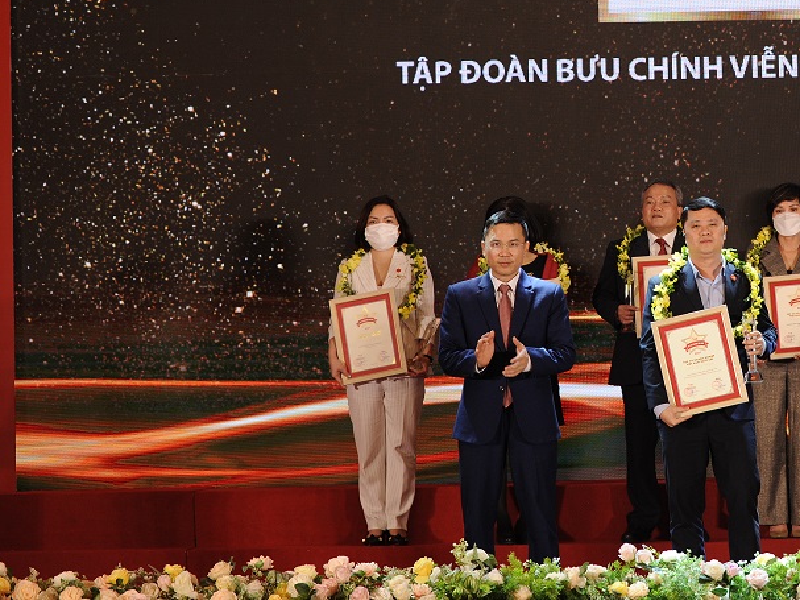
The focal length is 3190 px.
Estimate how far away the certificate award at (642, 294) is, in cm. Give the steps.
Endpoints: (668, 255), (637, 338)
True size ≈ 41.8 cm
Apparent size = √((668 - 637)² + (338 - 255)²) = 89 px
Depth = focal length · true size / apparent size = 3190 · 41.8 / 89 = 1498.2 cm
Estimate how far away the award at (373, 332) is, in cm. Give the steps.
Endpoints: (361, 295), (374, 379)
True size ≈ 38.5 cm
Apparent size = √((374 - 361)² + (379 - 295)²) = 85 px
Depth = focal length · true size / apparent size = 3190 · 38.5 / 85 = 1444.9 cm
